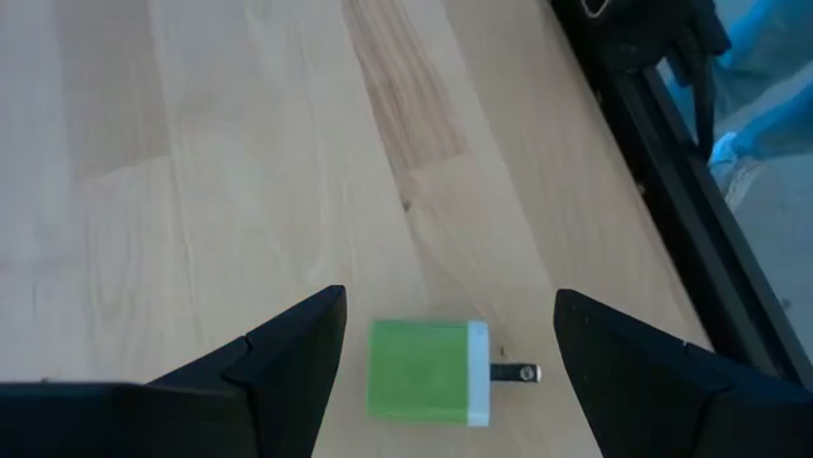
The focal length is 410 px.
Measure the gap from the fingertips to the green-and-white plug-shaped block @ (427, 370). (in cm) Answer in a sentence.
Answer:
The green-and-white plug-shaped block @ (427, 370) is located 4.2 centimeters from the end effector's fingertips.
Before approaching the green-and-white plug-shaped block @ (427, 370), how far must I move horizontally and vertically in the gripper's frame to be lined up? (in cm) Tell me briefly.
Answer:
Shift 0.4 centimeters left and 3.7 centimeters down.
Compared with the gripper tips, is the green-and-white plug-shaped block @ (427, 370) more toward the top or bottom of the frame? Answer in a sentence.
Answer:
The green-and-white plug-shaped block @ (427, 370) is closer to the bottom edge than the gripper tips.
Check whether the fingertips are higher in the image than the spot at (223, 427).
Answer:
Yes.
